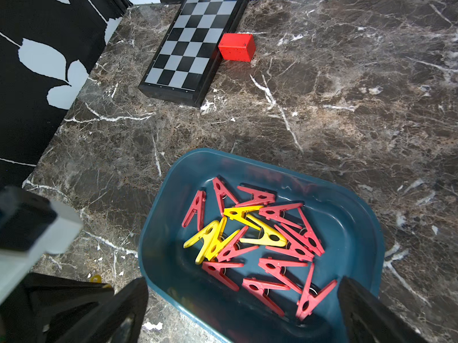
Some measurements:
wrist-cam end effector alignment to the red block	Left: 1 cm, up: 13 cm.
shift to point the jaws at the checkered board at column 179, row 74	Left: 12 cm, up: 9 cm.
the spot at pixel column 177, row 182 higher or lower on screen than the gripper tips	Higher.
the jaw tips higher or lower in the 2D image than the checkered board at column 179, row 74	Lower.
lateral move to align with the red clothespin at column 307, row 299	Right: 7 cm.
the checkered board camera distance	36 cm.
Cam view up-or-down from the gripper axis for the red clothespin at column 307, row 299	Down.
